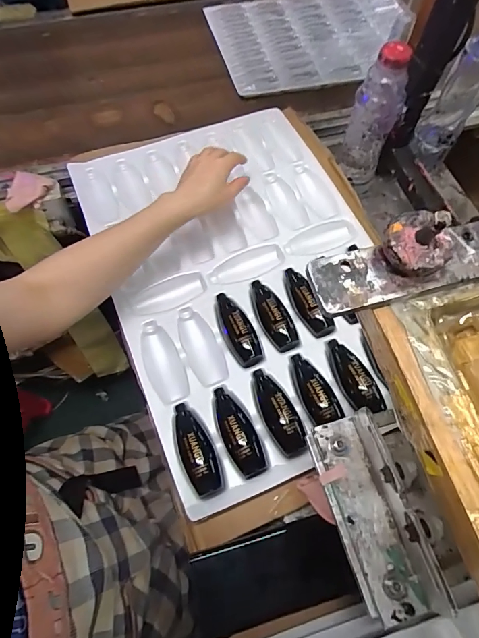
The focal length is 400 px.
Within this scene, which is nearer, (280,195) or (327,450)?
(327,450)

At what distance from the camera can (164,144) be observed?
2.200ft

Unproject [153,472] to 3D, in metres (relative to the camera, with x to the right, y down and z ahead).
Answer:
(-0.143, 0.255, 0.668)

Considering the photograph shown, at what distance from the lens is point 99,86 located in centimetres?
88.5

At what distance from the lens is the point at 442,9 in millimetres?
464

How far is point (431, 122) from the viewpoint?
0.577 metres

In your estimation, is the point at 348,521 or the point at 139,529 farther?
the point at 139,529

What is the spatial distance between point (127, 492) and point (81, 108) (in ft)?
2.414

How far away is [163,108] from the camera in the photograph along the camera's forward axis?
32.27 inches

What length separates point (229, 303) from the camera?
1.755ft

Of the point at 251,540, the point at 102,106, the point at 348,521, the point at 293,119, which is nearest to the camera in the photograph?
the point at 348,521

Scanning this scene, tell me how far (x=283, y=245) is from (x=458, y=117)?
0.976 feet

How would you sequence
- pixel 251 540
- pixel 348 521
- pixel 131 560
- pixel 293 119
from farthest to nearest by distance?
pixel 293 119
pixel 131 560
pixel 251 540
pixel 348 521

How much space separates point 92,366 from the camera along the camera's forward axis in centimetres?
121.8

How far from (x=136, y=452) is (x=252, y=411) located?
0.293 metres

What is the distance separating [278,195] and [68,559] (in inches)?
20.74

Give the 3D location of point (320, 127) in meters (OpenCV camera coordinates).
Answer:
(0.161, -0.381, 0.796)

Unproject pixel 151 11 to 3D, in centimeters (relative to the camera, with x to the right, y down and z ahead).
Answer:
(-21.7, -76.1, 99.2)

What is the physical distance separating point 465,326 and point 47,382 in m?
1.408

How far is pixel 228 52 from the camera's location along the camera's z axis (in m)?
0.893

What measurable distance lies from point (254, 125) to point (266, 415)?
0.488 metres

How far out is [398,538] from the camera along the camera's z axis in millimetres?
296

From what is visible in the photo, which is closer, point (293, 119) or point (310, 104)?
point (293, 119)
